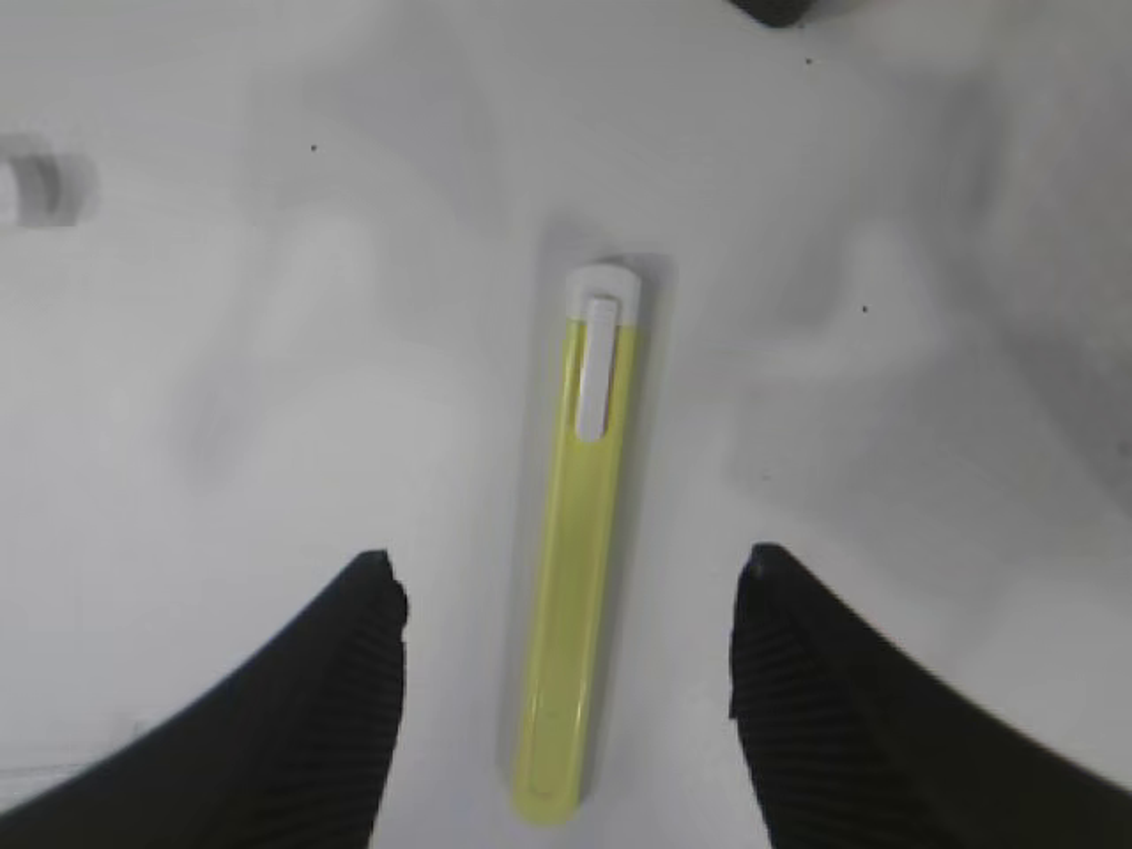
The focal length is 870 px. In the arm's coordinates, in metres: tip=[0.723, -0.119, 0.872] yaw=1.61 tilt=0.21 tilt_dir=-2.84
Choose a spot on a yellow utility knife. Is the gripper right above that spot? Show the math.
Yellow utility knife: pixel (582, 566)
Where the gripper would land: (572, 446)
Offset right in the image ≈ 0.002 m
Offset up in the image ≈ -0.027 m
Image right, in the arm's axes = (cos(yaw), sin(yaw)) = (cos(1.61), sin(1.61)) = (-0.039, 0.999)
Image up, in the arm's axes = (-sin(yaw), cos(yaw)) = (-0.999, -0.039)
Move = offset right × image right + offset up × image up = 0.002 × (-0.039, 0.999) + (-0.027) × (-0.999, -0.039) = (0.027, 0.003) m
New position = tip + move = (0.723, -0.119) + (0.027, 0.003) = (0.750, -0.116) m
Length of the move = √(0.027² + 0.003²) = 0.027 m
Lined up (within 0.02 m)? 0.027 ≥ 0.02, so no
